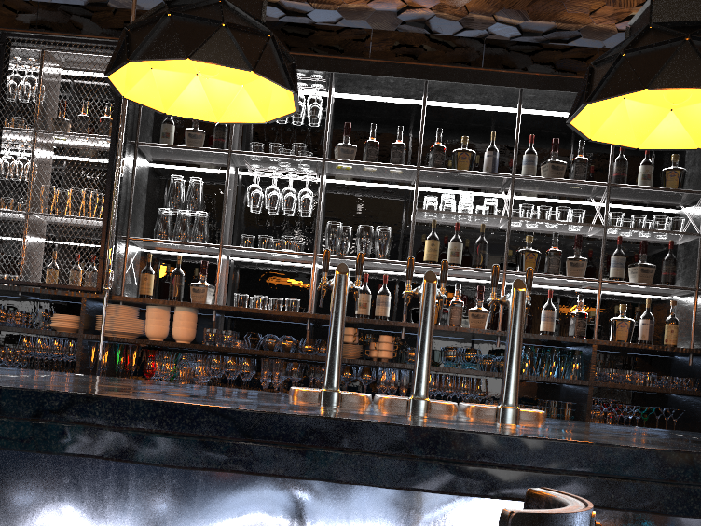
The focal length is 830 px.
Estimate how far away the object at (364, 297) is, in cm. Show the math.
Opposite edges: (366, 272), (362, 317)
Actual size ≈ 27.5 cm
Apparent size = √((366 − 362)² + (317 − 272)²) = 45 px
Distance = focal length × actual size / apparent size = 830 × 27.5 / 45 = 507.2 cm
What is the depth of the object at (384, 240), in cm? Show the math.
Opposite edges: (383, 225), (382, 258)
Actual size ≈ 20.3 cm
Apparent size = √((383 − 382)² + (258 − 225)²) = 33 px
Distance = focal length × actual size / apparent size = 830 × 20.3 / 33 = 510.6 cm
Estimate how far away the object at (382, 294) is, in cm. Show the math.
Opposite edges: (385, 274), (382, 319)
Actual size ≈ 27.5 cm
Apparent size = √((385 − 382)² + (319 − 274)²) = 45 px
Distance = focal length × actual size / apparent size = 830 × 27.5 / 45 = 507.2 cm
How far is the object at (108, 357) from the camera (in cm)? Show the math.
Opposite edges: (110, 344), (108, 375)
Actual size ≈ 18.8 cm
Apparent size = √((110 − 108)² + (375 − 344)²) = 31 px
Distance = focal length × actual size / apparent size = 830 × 18.8 / 31 = 503.4 cm
